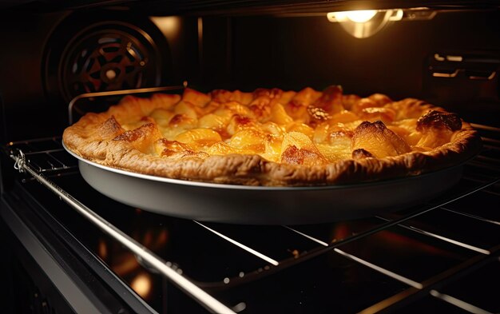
**which one is more distant the pie at column 274, row 137 or point column 319, row 53**
point column 319, row 53

**What's the depth to the metal pie pan at column 264, row 196 (cm)? Number only.**
47.2

**Does point column 327, row 212 appear closer to the camera than the oven light at column 365, row 21 in this picture?**
Yep.

**Let me know the depth of point column 186, row 237. Use cm. Number only.**
54.4

**Taking depth into account, what's the distance between the metal pie pan at column 264, row 196 and the pie at column 274, row 137 (cm)? Number only.**
11.5

**I need to know if point column 204, row 41 is closer than 100 centimetres to the camera.**
Yep.

**Using depth, how far is point column 186, row 237 from the oven light at column 365, row 21 (cm)? Number only.**
25.1

**For the log: distance between point column 204, row 41 and point column 327, row 212 (cm)? Number only.**
35.7

